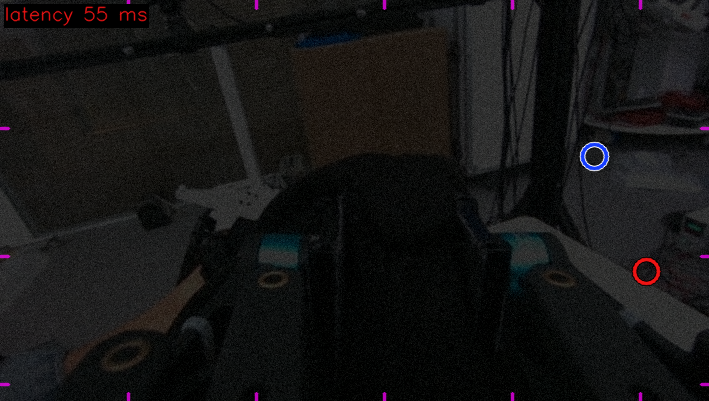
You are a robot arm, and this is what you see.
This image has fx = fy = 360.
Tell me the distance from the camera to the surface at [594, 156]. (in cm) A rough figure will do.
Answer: about 222 cm
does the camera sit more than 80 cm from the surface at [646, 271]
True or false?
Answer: true
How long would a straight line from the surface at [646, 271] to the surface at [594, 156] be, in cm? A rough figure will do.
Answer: about 111 cm
